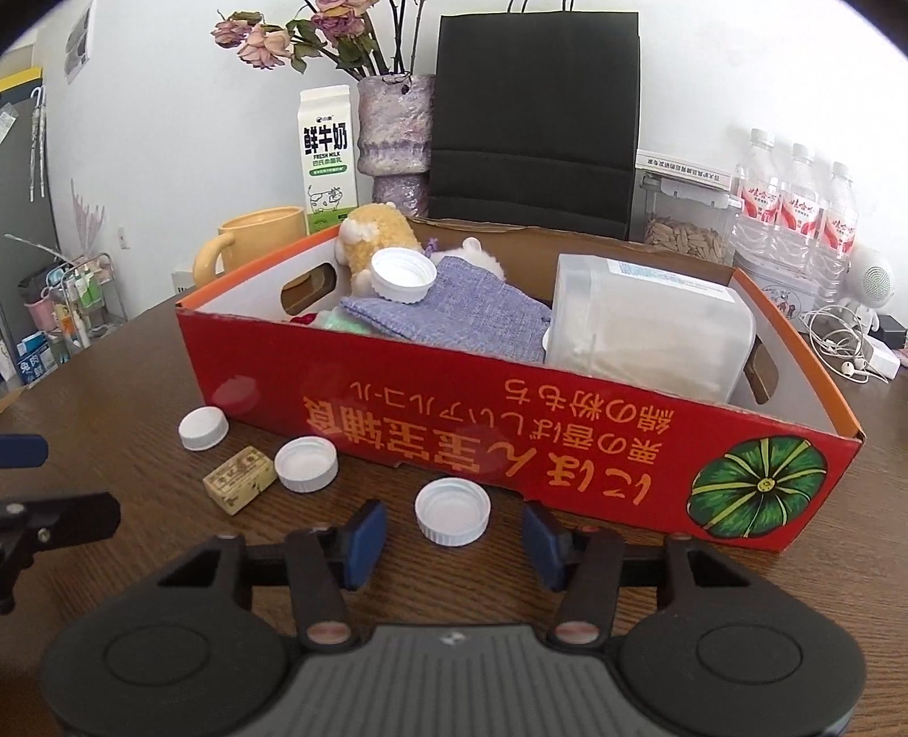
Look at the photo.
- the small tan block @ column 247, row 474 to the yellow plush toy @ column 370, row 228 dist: 194 millimeters.
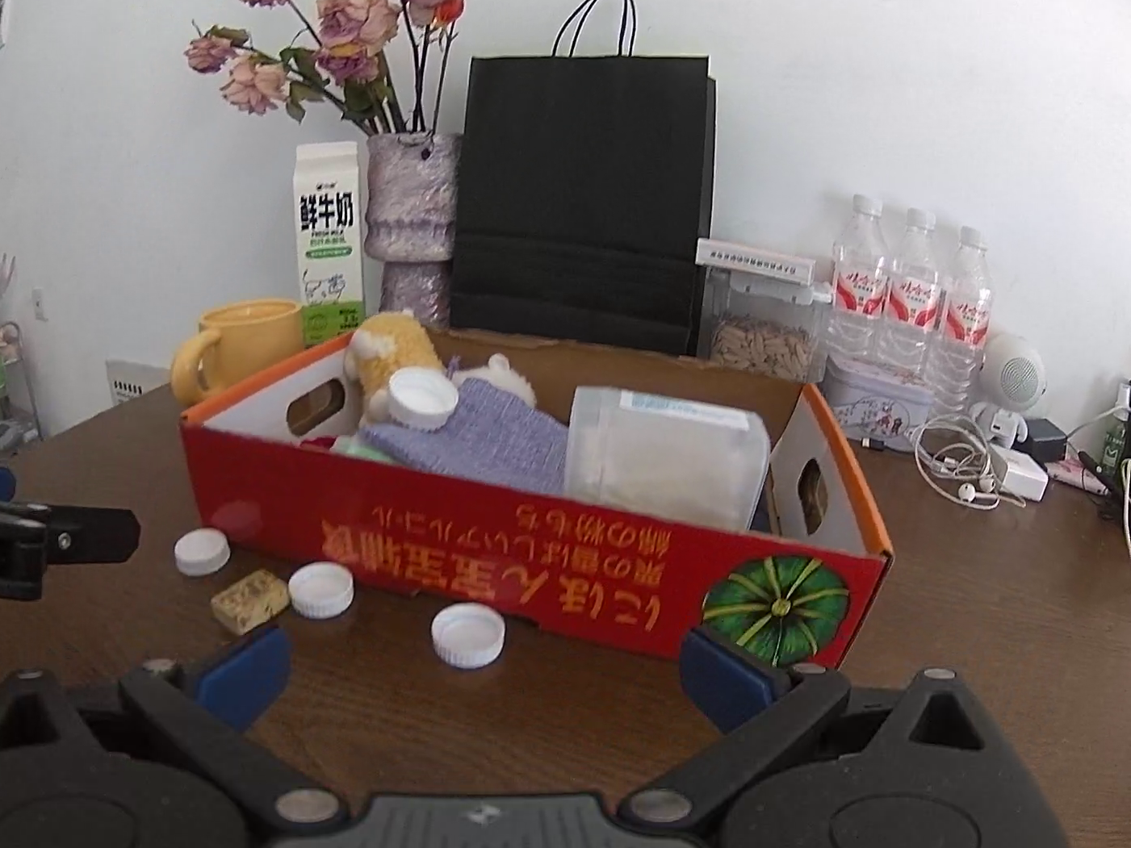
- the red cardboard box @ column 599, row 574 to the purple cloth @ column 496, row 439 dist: 148 millimeters.
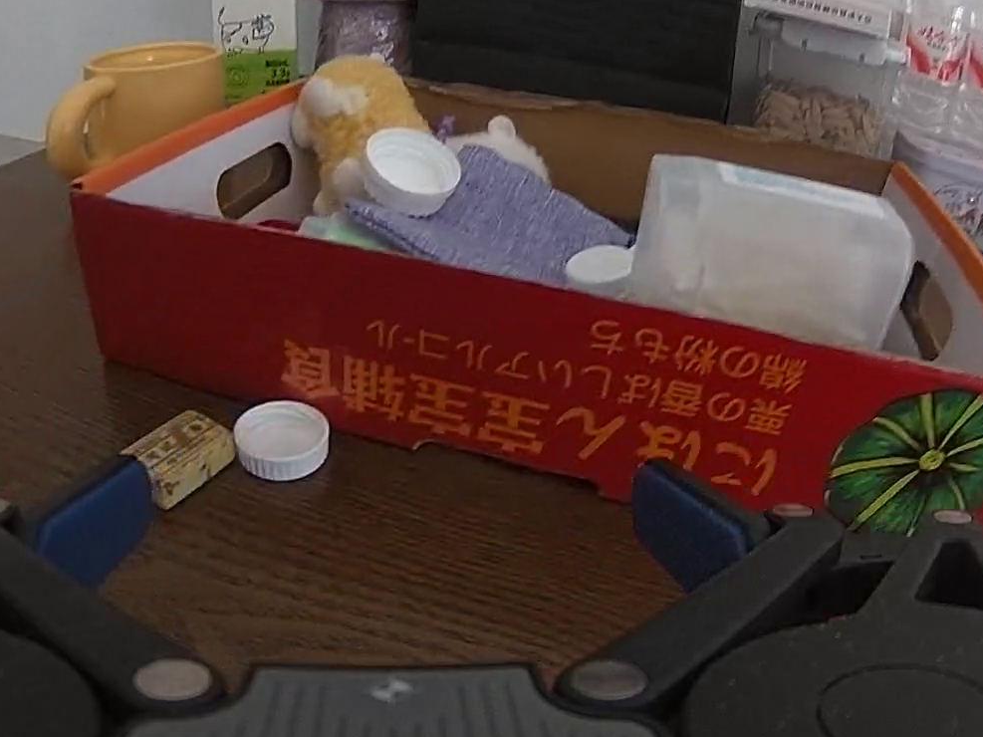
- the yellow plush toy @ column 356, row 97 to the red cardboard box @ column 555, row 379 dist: 193 millimeters.
